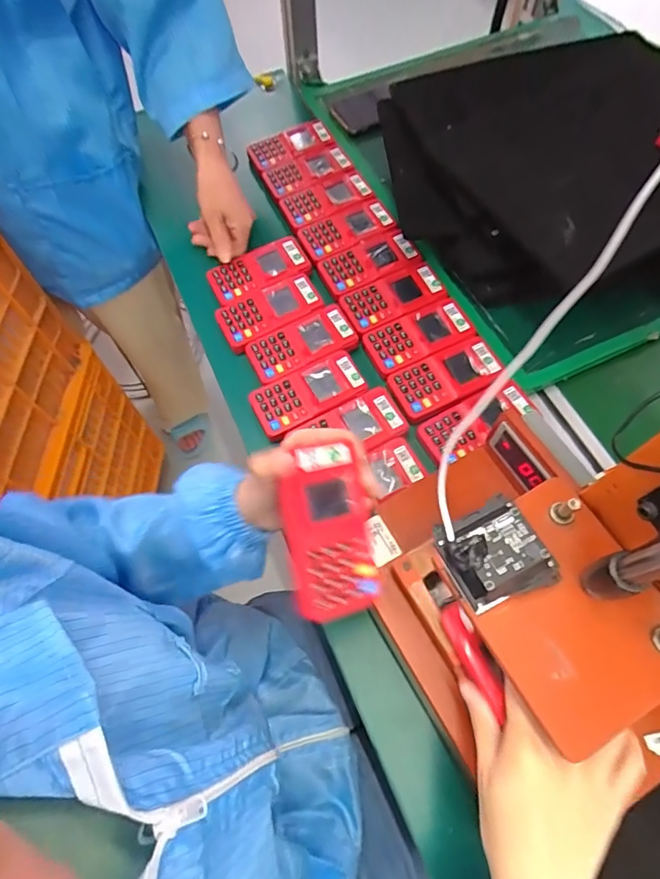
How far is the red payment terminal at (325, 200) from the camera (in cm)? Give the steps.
Edges: (283, 216), (364, 179)
Physical span ≈ 12.1 cm
Span in the image = √((364 - 283)² + (216 - 179)²) = 89 px
Focal length ≈ 490 px
Depth = focal length × physical span / span in the image = 490 × 12.1 / 89 = 66.6 cm
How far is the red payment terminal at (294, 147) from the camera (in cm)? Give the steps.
Edges: (249, 160), (327, 129)
Physical span ≈ 12.1 cm
Span in the image = √((327 - 249)² + (160 - 129)²) = 84 px
Depth = focal length × physical span / span in the image = 490 × 12.1 / 84 = 70.6 cm
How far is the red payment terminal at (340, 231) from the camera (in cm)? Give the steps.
Edges: (303, 248), (387, 210)
Physical span ≈ 12.2 cm
Span in the image = √((387 - 303)² + (248 - 210)²) = 92 px
Depth = focal length × physical span / span in the image = 490 × 12.2 / 92 = 65.0 cm
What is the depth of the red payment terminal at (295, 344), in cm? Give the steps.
Edges: (252, 367), (349, 322)
Physical span ≈ 12.4 cm
Span in the image = √((349 - 252)² + (367 - 322)²) = 107 px
Depth = focal length × physical span / span in the image = 490 × 12.4 / 107 = 56.8 cm
